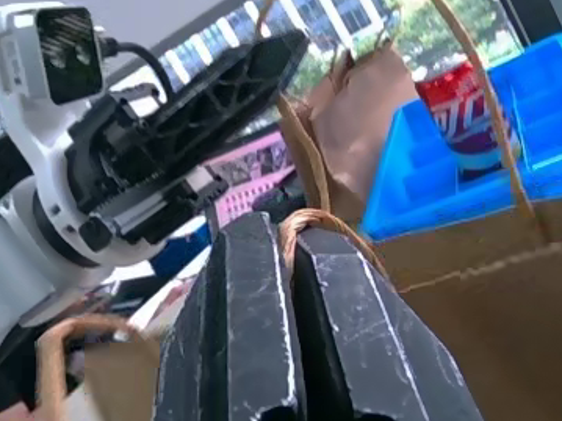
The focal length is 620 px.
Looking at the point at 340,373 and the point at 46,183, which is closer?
the point at 340,373

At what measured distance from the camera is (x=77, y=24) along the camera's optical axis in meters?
0.246

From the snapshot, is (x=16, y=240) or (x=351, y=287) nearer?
(x=351, y=287)

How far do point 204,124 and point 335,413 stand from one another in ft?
0.547

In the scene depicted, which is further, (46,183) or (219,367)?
(46,183)

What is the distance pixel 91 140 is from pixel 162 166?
0.032m

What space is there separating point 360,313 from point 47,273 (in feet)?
0.730

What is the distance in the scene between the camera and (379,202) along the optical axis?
52.6 cm

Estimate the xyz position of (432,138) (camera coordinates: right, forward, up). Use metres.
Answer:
(0.153, 0.639, 0.074)

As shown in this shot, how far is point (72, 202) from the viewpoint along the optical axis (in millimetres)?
245

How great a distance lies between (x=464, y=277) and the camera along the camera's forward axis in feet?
0.529

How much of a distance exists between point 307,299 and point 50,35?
20.5 centimetres

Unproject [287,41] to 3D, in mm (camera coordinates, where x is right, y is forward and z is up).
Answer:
(2, 210, 58)

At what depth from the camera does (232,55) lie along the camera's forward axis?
0.212 meters

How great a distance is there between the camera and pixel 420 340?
0.070m

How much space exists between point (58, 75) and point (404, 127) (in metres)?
0.487

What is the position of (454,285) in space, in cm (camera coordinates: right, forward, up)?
(4.3, 15.9, -1.8)

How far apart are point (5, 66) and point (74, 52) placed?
2.8cm

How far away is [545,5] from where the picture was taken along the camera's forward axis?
0.830m

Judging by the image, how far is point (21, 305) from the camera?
0.873 feet

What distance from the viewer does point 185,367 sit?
0.067 m
